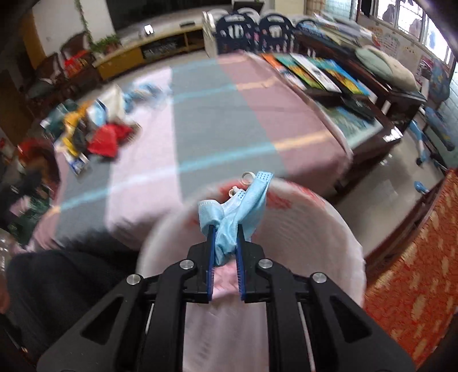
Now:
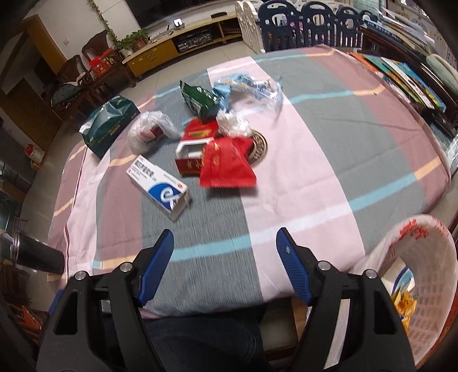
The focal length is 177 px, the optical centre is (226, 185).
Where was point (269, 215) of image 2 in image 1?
[123, 174]
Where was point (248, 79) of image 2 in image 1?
[151, 86]
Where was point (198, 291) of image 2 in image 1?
[79, 224]
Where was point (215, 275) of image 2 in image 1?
[88, 213]
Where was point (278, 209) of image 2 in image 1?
[129, 171]
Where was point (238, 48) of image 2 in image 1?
[199, 58]
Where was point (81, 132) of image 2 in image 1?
[43, 127]
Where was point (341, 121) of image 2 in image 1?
[205, 109]
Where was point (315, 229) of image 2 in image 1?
[147, 183]
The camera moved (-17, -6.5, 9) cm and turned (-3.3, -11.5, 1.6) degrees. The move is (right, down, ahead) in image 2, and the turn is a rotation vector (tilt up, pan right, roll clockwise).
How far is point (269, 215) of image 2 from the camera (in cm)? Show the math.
In image 1: (123, 174)
Lens distortion: too large to triangulate
Depth ~ 20.0 cm
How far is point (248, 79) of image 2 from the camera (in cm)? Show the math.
In image 1: (151, 86)
Lens distortion: too large to triangulate
Depth ~ 30.7 cm
